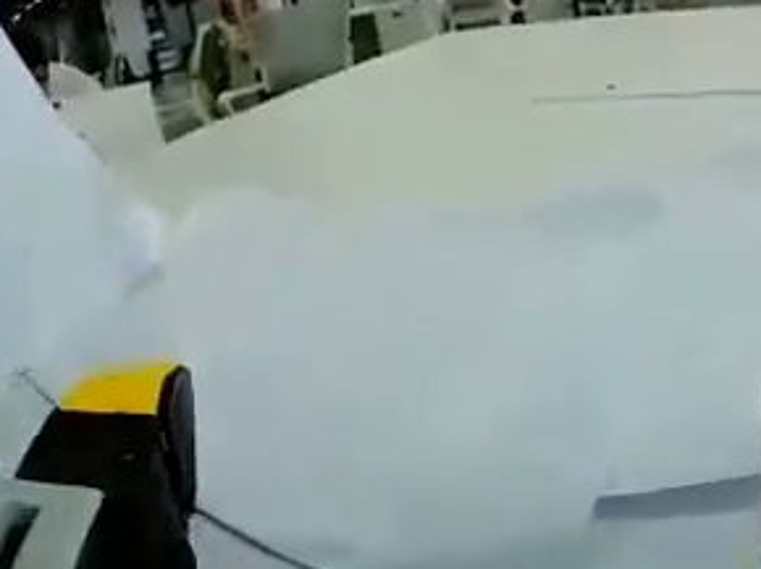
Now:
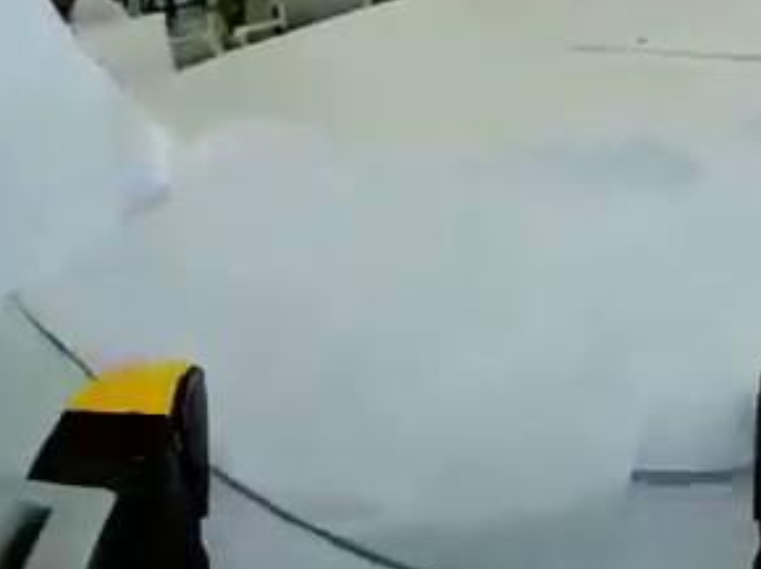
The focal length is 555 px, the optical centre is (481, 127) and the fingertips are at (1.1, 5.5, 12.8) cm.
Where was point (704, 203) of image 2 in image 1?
[675, 243]
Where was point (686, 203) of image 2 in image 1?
[657, 245]
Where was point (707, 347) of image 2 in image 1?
[677, 384]
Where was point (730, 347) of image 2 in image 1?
[700, 381]
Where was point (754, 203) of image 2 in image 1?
[724, 238]
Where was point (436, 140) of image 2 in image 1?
[416, 201]
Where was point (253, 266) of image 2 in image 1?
[243, 332]
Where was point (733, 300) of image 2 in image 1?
[703, 335]
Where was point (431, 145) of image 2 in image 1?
[411, 207]
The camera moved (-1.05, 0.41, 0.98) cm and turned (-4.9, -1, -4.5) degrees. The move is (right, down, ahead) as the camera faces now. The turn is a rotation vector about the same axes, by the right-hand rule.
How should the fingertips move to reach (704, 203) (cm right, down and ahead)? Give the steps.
Match in image 1: (675, 243)
Lens distortion: too large to triangulate
Depth ≈ 21.3 cm
Right of the camera ≈ 9.2 cm
Down from the camera ≈ 3.1 cm
From the fingertips = (right, down, depth) − fingertips = (9.2, 3.1, 21.3) − (1.1, 5.5, 12.8) = (8.1, -2.4, 8.5) cm
If I closed now, would that point be between the fingertips? no
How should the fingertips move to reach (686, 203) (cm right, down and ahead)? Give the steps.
Match in image 1: (657, 245)
Lens distortion: too large to triangulate
Depth ≈ 21.6 cm
Right of the camera ≈ 8.4 cm
Down from the camera ≈ 3.1 cm
From the fingertips = (right, down, depth) − fingertips = (8.4, 3.1, 21.6) − (1.1, 5.5, 12.8) = (7.3, -2.4, 8.8) cm
If I closed now, would that point be between the fingertips? no
